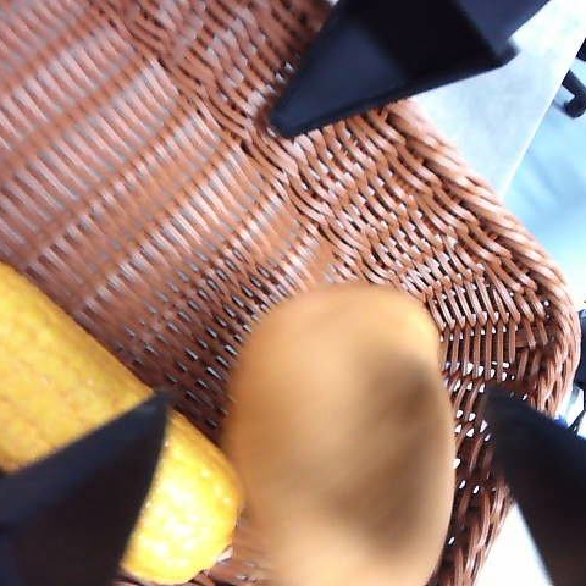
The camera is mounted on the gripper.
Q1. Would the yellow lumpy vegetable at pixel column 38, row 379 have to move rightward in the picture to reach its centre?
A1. yes

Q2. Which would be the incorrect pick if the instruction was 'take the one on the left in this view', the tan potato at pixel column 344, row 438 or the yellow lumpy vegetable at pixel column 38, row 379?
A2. the tan potato

